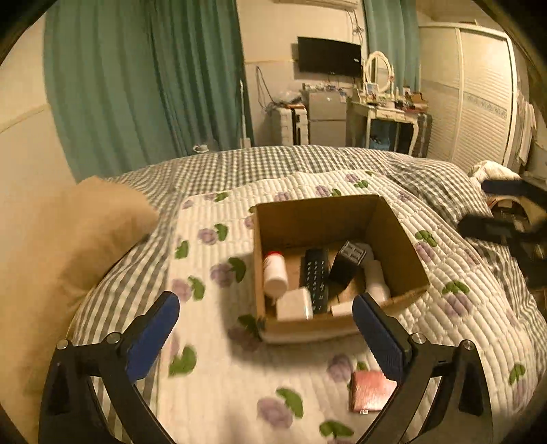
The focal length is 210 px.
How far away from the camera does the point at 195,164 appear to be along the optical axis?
2.049 feet

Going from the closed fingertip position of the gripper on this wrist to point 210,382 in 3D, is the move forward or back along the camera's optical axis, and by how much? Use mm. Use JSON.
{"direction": "forward", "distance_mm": 50}

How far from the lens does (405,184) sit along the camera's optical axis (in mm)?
432

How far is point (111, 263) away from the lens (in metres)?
0.252

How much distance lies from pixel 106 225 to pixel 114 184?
0.316 feet

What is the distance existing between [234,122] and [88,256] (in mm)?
2268

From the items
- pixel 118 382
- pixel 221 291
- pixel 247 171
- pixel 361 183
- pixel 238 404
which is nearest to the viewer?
pixel 118 382

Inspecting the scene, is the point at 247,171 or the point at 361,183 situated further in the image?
the point at 247,171

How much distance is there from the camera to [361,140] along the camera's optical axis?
200.4cm

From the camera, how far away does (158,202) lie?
1.472 feet

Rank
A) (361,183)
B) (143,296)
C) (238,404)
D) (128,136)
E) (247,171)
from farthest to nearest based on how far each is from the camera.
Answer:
(128,136) → (247,171) → (361,183) → (143,296) → (238,404)

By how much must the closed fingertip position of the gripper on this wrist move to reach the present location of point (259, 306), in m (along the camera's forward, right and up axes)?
(0.076, -0.006, -0.039)

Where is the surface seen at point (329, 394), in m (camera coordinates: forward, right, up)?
(0.209, 0.084, -0.212)

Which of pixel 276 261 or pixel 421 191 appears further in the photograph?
pixel 421 191

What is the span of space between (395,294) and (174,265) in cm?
36.3

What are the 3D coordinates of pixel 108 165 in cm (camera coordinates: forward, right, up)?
(100.8, -99.3, 43.7)

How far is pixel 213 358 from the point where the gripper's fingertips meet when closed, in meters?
0.150

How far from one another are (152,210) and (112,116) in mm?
1277

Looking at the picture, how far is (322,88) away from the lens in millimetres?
1654

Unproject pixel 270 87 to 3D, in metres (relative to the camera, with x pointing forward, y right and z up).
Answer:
(1.831, 0.052, 1.541)

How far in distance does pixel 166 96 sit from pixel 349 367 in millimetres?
2513

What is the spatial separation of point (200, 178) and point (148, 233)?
30.7 centimetres

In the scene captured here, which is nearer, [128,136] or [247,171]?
[247,171]

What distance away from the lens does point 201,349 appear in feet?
0.689

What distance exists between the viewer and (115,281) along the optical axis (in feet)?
0.746

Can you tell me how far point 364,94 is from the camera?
67.44 inches

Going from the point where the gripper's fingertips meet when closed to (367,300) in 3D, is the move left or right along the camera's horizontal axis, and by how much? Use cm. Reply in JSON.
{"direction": "right", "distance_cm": 5.3}
